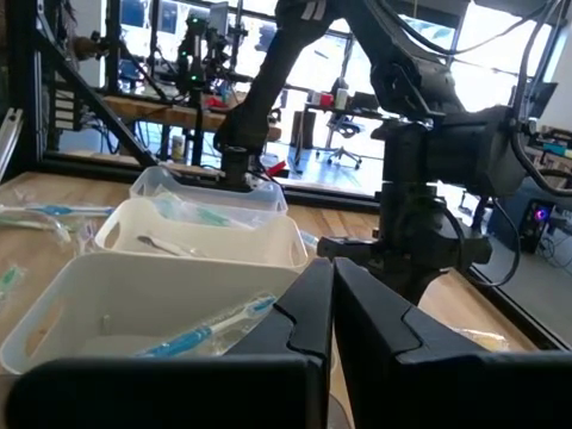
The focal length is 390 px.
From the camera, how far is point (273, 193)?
0.586m

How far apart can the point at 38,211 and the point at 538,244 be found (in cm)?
371.7

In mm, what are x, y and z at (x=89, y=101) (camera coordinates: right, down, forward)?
(-335, -193, 678)

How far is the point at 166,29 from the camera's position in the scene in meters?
3.263

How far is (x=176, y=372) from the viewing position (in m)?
0.036

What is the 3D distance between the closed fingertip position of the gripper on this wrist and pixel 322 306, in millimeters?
34

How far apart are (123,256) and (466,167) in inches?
11.73

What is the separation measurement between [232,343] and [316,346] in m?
0.269

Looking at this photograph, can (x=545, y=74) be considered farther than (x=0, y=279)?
Yes

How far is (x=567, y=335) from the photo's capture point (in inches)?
83.06

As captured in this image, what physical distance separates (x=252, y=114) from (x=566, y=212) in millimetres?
3538

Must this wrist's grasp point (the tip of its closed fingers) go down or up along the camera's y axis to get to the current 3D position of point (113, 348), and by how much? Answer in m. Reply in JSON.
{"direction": "down", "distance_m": 0.095}

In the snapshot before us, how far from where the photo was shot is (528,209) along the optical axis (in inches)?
123.00

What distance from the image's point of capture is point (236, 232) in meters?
0.477

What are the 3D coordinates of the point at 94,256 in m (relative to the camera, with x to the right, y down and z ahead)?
(-0.153, 0.034, 0.320)

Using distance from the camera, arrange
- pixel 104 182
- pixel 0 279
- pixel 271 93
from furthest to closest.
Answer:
pixel 104 182 → pixel 271 93 → pixel 0 279

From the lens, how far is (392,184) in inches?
15.08

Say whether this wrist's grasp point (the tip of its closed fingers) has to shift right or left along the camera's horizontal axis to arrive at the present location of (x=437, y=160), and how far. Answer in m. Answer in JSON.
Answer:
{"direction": "right", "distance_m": 0.123}

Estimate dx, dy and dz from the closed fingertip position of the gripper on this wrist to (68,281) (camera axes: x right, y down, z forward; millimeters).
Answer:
(-179, 33, 191)

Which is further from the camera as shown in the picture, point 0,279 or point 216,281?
point 0,279

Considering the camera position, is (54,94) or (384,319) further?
(54,94)

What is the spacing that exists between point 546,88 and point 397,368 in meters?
4.432

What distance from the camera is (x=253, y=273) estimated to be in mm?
347

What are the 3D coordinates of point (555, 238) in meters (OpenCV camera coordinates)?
(2.325, 0.210, 3.227)

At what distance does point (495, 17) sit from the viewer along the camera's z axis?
13.484 feet

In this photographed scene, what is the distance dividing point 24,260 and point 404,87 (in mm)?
443

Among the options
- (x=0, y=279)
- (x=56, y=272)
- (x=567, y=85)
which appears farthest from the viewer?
(x=567, y=85)
